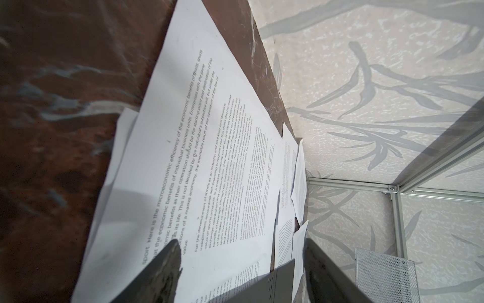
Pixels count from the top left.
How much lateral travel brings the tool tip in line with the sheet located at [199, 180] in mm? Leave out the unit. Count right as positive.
-33
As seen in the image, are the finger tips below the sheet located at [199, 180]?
yes
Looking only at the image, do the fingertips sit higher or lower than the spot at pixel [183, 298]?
higher
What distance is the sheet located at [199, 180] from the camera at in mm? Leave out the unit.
140
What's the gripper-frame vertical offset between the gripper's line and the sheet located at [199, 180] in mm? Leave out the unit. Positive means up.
+5
